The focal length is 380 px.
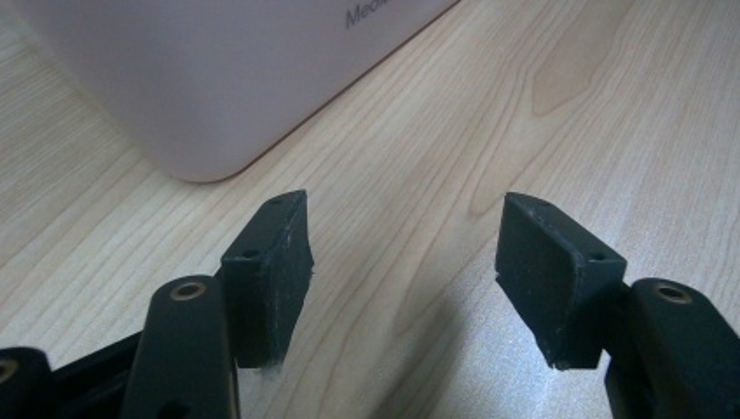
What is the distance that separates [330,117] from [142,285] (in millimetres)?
93

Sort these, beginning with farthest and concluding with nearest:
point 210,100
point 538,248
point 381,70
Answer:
point 381,70, point 210,100, point 538,248

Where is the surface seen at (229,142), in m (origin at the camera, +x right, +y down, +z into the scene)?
(-0.048, -0.023, 0.128)

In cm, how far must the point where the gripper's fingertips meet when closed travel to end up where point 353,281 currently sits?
2.5

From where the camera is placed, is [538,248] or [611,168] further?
[611,168]

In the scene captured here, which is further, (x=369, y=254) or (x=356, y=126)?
(x=356, y=126)

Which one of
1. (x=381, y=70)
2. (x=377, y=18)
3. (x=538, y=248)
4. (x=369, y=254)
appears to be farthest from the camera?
(x=381, y=70)

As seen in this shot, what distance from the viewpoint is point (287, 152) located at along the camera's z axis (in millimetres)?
151

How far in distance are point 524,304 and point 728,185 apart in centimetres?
12.1

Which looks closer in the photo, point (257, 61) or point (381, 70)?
point (257, 61)

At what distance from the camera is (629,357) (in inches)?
2.53

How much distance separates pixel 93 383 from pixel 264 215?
42mm

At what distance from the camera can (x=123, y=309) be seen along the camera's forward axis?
120mm

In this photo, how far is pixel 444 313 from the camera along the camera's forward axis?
121mm

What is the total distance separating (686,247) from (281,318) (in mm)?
141

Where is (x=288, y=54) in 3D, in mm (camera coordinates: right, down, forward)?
(-23, -44, 107)

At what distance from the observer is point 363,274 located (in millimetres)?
127

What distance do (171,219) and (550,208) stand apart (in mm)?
123

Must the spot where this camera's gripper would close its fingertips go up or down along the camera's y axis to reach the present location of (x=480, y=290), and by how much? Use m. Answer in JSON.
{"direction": "down", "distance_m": 0.019}

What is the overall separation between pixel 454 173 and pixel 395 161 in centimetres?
2.3

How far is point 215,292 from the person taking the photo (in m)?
0.066

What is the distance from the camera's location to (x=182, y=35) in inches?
3.13

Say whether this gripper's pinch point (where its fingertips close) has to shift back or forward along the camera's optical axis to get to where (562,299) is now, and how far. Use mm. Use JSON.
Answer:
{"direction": "back", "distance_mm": 41}

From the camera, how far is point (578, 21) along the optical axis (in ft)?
0.628

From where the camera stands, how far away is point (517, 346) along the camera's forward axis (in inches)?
4.58

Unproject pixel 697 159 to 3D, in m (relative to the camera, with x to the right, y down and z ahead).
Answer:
(0.131, -0.020, 0.151)

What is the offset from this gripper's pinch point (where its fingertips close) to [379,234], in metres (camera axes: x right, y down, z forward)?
(-0.006, 0.001, 0.021)
